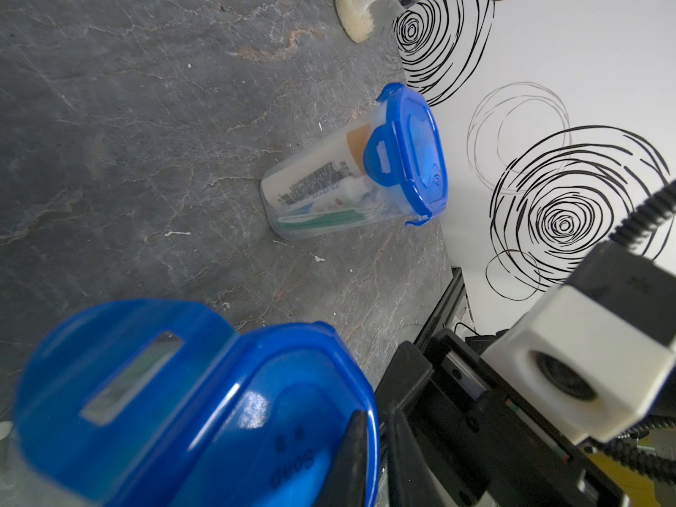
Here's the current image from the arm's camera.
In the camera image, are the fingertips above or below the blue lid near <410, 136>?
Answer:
below
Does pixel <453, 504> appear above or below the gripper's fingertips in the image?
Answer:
below
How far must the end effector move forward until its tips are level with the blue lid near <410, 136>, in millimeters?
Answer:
130
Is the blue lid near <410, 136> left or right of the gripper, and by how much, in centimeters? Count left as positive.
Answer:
-2.2
